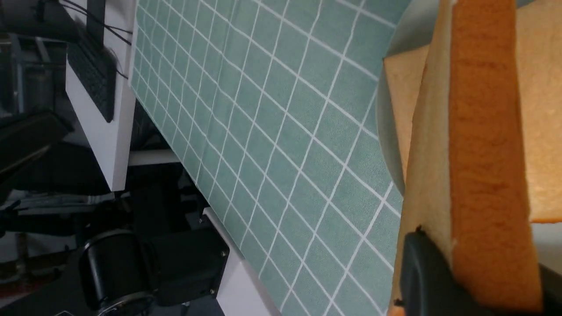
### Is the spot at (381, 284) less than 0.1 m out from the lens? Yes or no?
No.

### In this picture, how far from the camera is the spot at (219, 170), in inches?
21.5 in.

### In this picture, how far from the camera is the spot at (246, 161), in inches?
19.3 in.

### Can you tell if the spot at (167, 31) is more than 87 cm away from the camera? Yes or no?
No.

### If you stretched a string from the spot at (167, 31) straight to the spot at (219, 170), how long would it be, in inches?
11.2 in.

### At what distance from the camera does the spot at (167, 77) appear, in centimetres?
68.2 cm.

